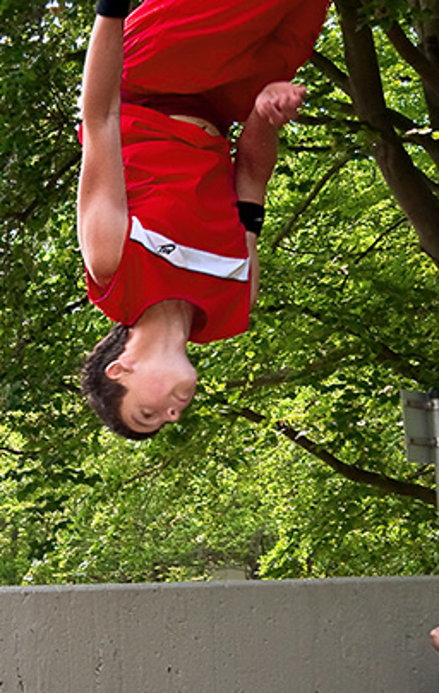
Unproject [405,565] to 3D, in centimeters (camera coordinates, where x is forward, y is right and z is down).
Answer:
(1395, 182, 214)

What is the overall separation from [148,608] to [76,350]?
121 inches

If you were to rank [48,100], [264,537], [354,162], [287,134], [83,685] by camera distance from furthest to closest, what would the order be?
1. [264,537]
2. [354,162]
3. [287,134]
4. [48,100]
5. [83,685]

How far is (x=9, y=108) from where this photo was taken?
686 centimetres

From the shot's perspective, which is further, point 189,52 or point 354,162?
point 354,162

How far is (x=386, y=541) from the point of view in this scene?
1350 centimetres

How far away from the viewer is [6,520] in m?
14.1

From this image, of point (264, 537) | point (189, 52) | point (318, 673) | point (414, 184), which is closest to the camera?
point (189, 52)

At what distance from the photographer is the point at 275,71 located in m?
3.11

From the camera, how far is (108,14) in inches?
110

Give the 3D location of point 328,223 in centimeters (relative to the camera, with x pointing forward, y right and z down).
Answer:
(1132, 85, -95)

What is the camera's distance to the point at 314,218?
11.3 metres

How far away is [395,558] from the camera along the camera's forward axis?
13.8 m

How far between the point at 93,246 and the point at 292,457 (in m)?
11.1

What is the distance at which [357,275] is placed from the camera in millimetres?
10169

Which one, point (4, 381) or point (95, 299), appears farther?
point (4, 381)

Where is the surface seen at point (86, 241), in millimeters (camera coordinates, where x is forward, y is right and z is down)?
(2908, -268, -211)

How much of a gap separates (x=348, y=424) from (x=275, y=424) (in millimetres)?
1186

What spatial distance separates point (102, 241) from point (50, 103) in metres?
4.25

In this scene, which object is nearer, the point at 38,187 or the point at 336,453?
the point at 38,187

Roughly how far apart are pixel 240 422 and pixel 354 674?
5636 millimetres

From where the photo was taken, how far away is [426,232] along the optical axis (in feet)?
27.3

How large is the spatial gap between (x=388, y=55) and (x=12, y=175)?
4642mm
